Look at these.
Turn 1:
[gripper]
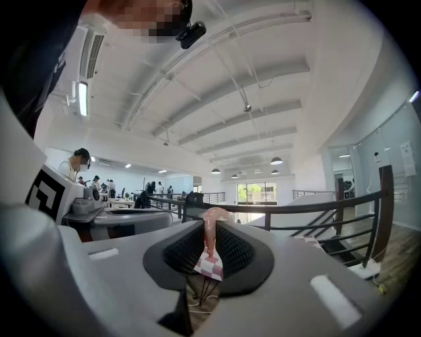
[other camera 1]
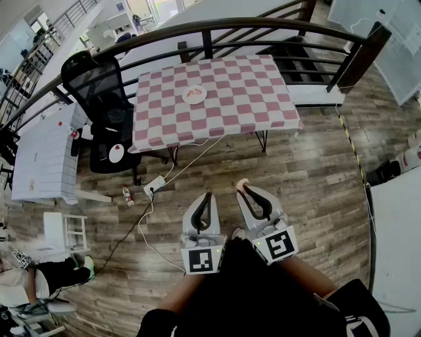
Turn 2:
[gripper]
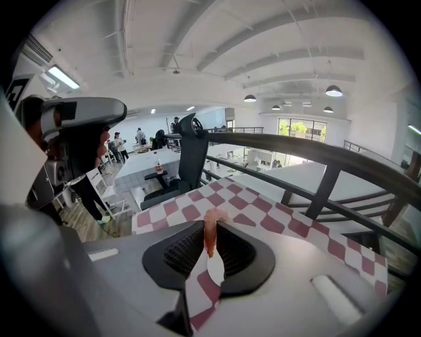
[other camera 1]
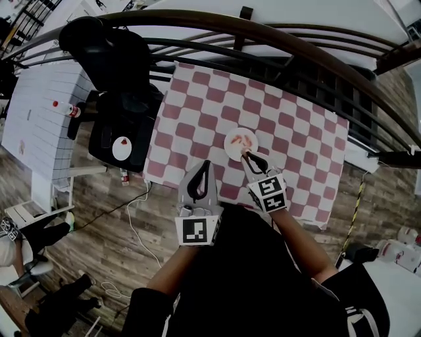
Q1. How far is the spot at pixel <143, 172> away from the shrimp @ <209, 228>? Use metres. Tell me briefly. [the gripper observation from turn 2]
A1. Somewhere around 1.07 m.

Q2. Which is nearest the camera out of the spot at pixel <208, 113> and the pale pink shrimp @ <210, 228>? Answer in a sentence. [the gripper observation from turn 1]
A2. Pretty sure it's the pale pink shrimp @ <210, 228>.

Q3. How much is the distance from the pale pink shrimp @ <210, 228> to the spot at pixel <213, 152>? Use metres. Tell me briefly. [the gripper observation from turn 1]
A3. roughly 5.69 m

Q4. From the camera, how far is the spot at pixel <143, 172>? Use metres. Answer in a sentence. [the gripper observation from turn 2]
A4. It's about 0.91 m away.

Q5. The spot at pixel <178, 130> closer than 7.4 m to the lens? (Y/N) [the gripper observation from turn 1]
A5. Y

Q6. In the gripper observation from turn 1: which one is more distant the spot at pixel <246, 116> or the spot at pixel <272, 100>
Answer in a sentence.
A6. That would be the spot at pixel <246, 116>.

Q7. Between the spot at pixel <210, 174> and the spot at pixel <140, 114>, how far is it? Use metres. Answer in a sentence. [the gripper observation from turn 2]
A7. I get 4.96 m.

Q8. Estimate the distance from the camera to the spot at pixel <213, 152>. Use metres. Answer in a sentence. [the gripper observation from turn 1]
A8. That's 5.67 m.

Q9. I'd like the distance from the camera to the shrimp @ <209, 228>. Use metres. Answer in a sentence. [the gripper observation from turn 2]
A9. It's 0.10 m away.

